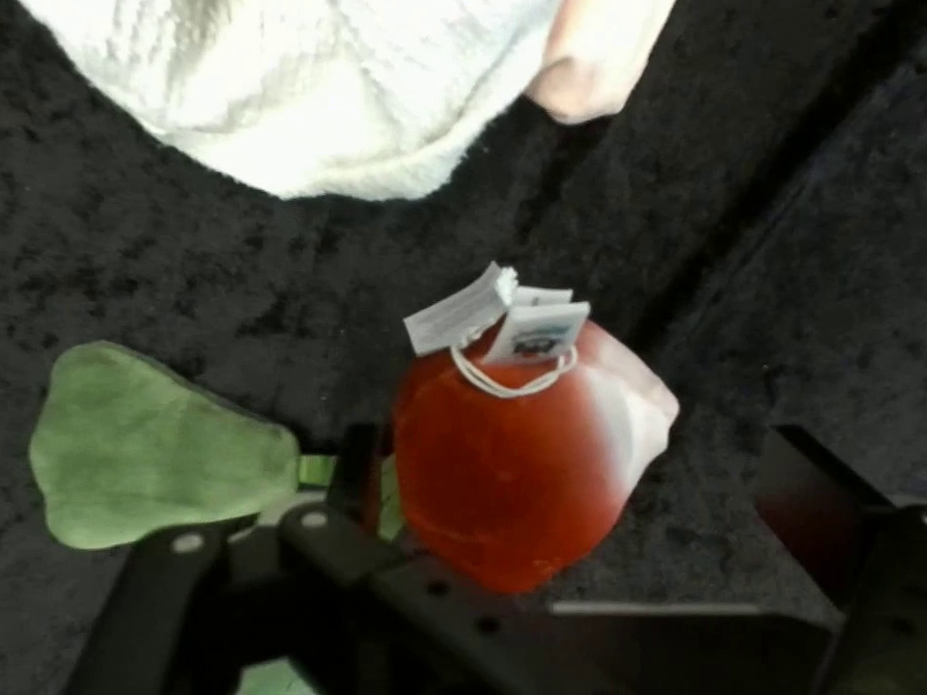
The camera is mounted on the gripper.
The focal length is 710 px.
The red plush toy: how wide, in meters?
0.09 meters
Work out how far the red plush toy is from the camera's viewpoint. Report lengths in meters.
0.17 meters
